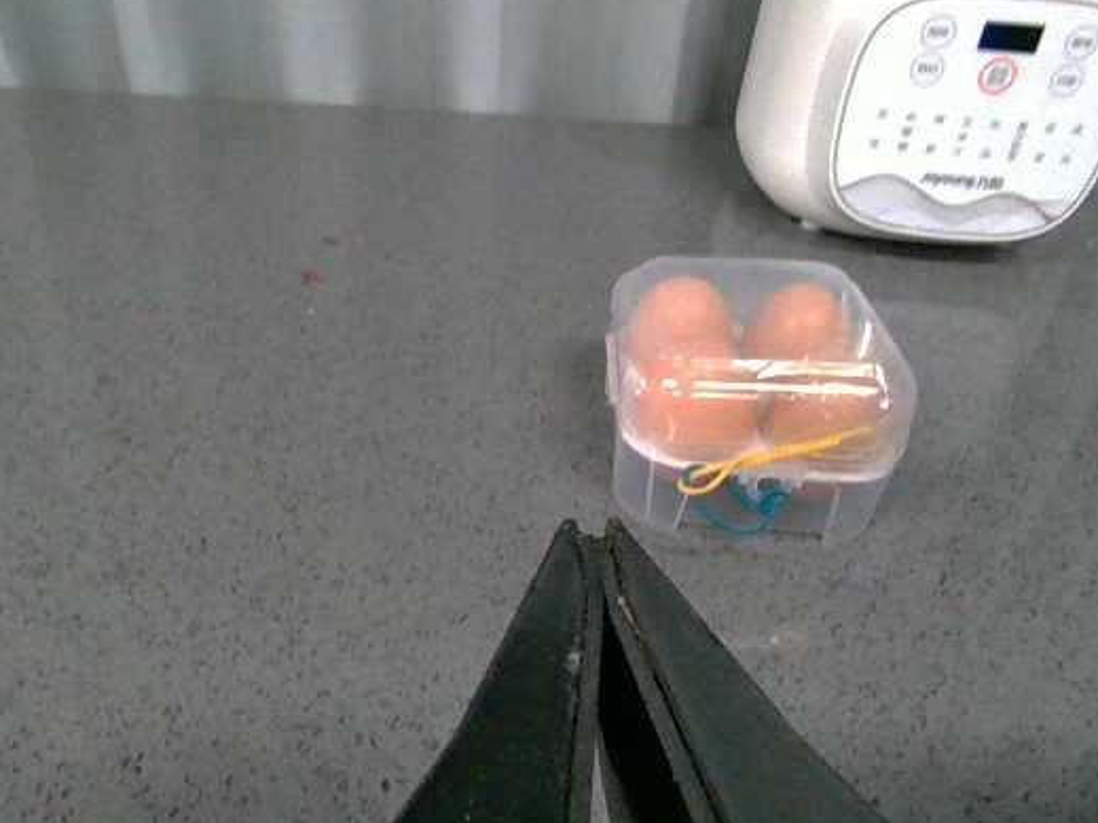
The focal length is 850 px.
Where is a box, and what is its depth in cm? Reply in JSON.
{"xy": [760, 381], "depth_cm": 27.7}
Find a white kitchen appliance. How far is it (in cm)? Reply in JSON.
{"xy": [961, 1], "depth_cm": 42.3}
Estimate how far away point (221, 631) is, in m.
0.250
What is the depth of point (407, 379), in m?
0.374
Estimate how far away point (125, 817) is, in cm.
20.0
